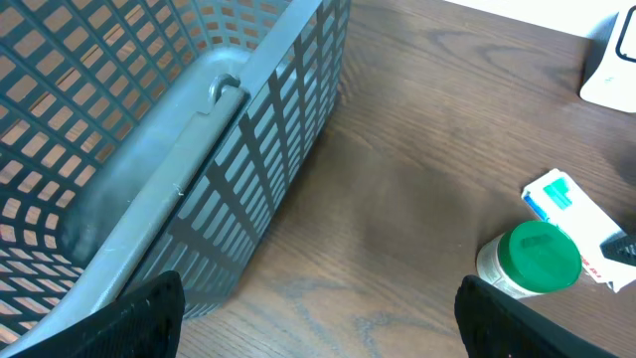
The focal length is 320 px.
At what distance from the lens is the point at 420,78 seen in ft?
1.644

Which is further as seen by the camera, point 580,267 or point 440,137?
point 440,137

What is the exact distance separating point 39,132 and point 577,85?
2.359 feet

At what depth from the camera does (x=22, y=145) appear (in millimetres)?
334

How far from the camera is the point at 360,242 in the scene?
39.6 centimetres

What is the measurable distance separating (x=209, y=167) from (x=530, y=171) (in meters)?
0.422

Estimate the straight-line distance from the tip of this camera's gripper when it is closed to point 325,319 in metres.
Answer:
0.293

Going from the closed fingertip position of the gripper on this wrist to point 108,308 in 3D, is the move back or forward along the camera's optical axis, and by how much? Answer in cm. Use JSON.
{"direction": "back", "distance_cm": 2.6}

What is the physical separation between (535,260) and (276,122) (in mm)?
266

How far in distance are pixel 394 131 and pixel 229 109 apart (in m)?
0.346

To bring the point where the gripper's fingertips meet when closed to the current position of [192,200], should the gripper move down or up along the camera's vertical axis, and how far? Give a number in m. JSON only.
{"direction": "up", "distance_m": 0.023}

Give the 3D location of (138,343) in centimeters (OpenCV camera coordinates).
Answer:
(-4.2, 3.8, 7.5)

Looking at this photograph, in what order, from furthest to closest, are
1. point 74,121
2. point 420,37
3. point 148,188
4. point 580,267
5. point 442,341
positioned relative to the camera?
1. point 420,37
2. point 74,121
3. point 442,341
4. point 580,267
5. point 148,188

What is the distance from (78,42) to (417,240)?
1.438ft

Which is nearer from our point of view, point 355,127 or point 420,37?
point 355,127

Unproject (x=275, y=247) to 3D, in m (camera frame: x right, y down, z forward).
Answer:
(-0.055, 0.083, 0.398)

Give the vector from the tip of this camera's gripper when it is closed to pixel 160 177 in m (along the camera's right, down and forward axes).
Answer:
(-0.067, -0.035, 0.041)

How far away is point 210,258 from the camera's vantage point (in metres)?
0.238

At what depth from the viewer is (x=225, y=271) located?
0.289m

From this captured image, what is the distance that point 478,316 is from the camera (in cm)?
8.2

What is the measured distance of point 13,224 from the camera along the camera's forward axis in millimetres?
346

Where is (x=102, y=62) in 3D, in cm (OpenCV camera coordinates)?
(-24.5, -13.2, 35.9)

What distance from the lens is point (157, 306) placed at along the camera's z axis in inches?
3.20

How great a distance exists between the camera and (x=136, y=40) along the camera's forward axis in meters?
0.385

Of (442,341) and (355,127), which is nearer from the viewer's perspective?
(442,341)

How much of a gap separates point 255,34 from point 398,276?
1.238 feet

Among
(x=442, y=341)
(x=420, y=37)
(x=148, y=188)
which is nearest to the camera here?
(x=148, y=188)
